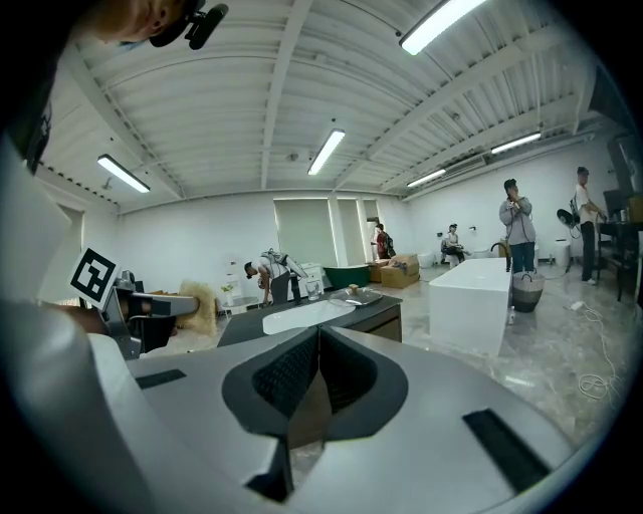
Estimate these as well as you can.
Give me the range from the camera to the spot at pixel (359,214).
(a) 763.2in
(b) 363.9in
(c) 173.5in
(c) 173.5in
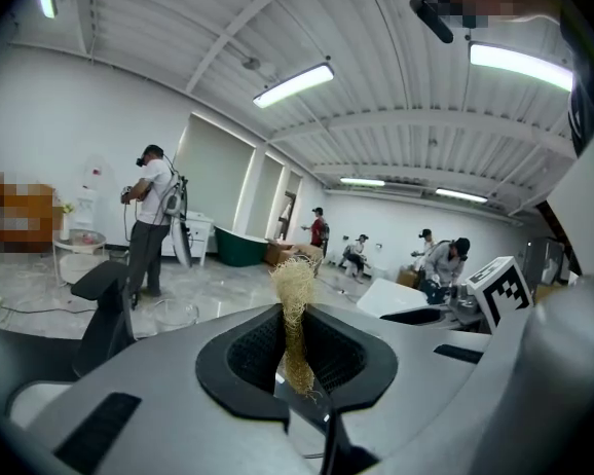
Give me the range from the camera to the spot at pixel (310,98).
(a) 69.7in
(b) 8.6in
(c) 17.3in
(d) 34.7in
(a) 69.7in
